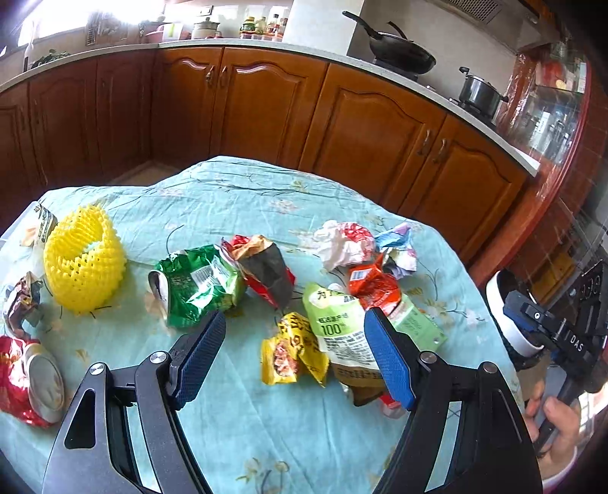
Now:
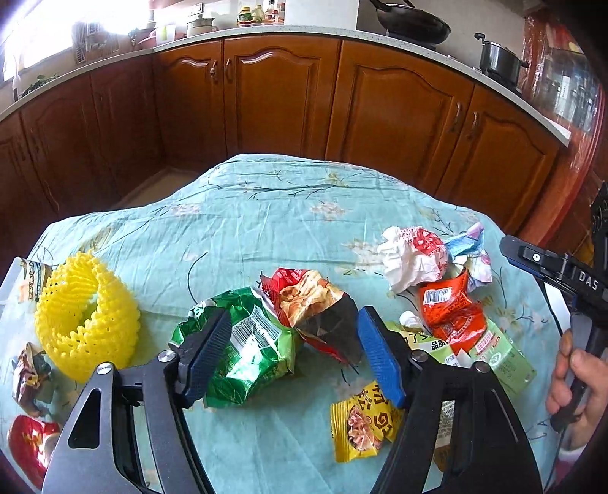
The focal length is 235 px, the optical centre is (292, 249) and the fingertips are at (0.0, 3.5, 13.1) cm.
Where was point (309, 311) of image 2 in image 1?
[248, 252]
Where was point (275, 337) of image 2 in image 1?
[226, 278]
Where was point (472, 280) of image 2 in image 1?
[398, 269]
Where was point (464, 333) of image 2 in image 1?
[382, 303]
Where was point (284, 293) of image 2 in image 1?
[236, 246]
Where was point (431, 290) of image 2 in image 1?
[357, 271]
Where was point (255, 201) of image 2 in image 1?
[227, 193]
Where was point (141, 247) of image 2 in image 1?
[132, 215]
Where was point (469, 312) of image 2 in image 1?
[386, 287]
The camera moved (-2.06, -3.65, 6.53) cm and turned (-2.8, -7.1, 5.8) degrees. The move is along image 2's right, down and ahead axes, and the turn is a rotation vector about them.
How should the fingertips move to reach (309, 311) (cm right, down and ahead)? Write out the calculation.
In image 1: (248, 252)
Lens distortion: small
Corrected for the turn = (248, 252) rotated by (2.8, 7.1, -5.8) degrees = (277, 243)
Shift in y = 243 − 311 = -68 px
Pixels from centre = 243 − 249 = -6 px
Depth = (focal length × move down − pixels from centre × move ahead) / shift = (235 × (-3.65) − (-6) × 6.53) / (-68) = (-857.75 − (-39.18)) / (-68) = -818.57 / (-68) = 12.0 cm
Right of the camera = (x − centre x) × depth / focal length = (309 − 292) × 12.0 / 235 = 0.9 cm
Down from the camera = (y − centre y) × depth / focal length = (311 − 249) × 12.0 / 235 = 3.2 cm
Offset = (right, down, depth) − fingertips = (0.9, 3.2, 12.0) − (0.0, 3.5, 13.1) = (0.9, -0.3, -1.1) cm
Is that point where the fingertips would close? yes
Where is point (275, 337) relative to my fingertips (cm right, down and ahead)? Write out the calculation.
In image 1: (226, 278)
Lens distortion: small
Corrected for the turn = (226, 278) rotated by (2.8, 7.1, -5.8) degrees = (259, 271)
Shift in y = 271 − 337 = -66 px
Pixels from centre = 271 − 249 = 22 px
Depth = (focal length × move down − pixels from centre × move ahead) / shift = (235 × (-3.65) − 22 × 6.53) / (-66) = (-857.75 − 143.66) / (-66) = -1001.41 / (-66) = 15.2 cm
Right of the camera ≈ -1.2 cm
Down from the camera ≈ 6.0 cm
Offset = (right, down, depth) − fingertips = (-1.2, 6.0, 15.2) − (0.0, 3.5, 13.1) = (-1.2, 2.5, 2.1) cm
Is that point where the fingertips would close? no
